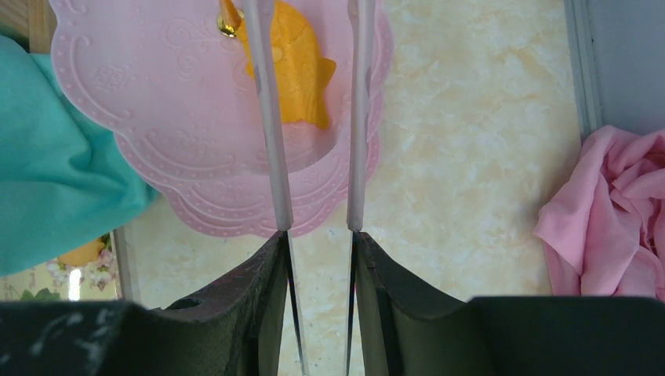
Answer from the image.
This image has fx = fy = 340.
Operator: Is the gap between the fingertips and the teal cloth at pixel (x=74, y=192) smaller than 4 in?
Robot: Nope.
